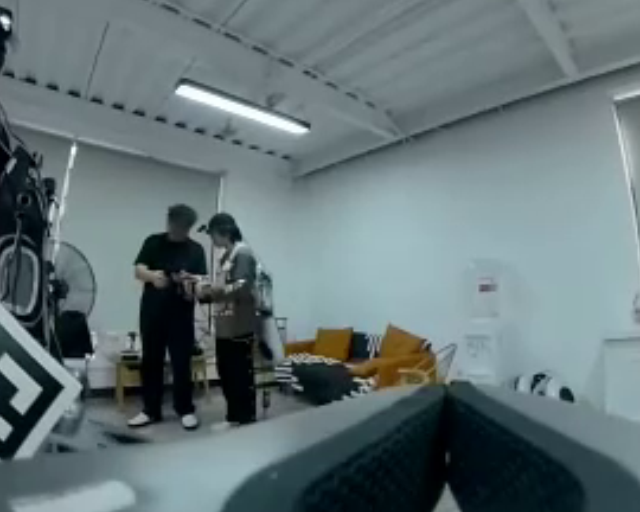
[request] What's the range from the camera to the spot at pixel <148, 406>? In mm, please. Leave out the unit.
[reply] 3004
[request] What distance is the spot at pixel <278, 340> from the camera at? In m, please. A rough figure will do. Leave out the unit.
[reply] 3.03
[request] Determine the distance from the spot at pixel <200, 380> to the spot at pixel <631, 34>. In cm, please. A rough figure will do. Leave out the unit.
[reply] 506
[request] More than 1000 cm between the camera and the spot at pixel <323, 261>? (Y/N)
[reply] N
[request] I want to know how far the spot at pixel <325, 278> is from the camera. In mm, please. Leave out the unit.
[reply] 4528
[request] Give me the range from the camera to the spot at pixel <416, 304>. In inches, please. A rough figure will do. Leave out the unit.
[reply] 135
